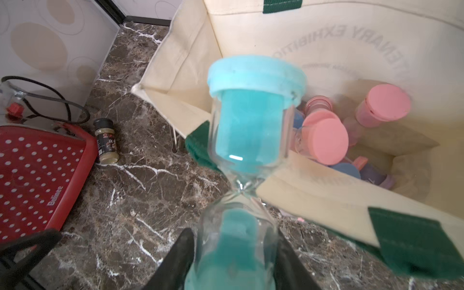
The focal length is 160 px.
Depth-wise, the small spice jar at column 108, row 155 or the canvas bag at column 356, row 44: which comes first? The canvas bag, I think.
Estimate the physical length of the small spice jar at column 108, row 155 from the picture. It's 11.2 cm long.
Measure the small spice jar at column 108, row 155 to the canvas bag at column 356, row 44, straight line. Estimated: 50.1 cm.
